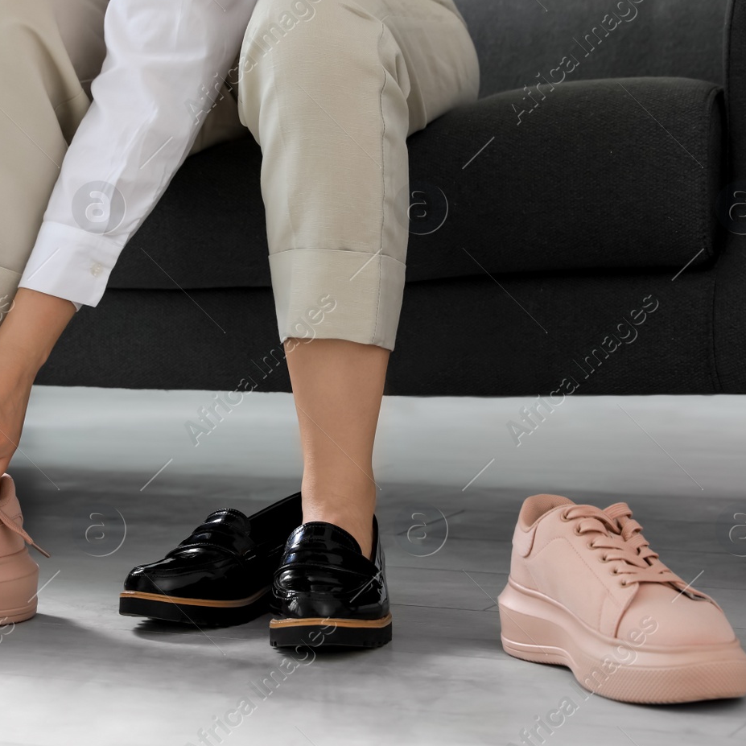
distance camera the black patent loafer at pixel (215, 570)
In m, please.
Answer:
It's 1.537 metres away.
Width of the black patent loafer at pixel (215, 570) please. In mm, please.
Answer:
93 millimetres or so.
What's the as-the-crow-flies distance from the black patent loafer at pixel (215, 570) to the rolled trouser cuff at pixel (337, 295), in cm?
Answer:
Estimated: 26.8 centimetres.
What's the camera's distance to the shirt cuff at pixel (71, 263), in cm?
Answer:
The depth is 151.7 centimetres.
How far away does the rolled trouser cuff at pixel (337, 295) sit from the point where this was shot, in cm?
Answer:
It's about 149.7 centimetres away.
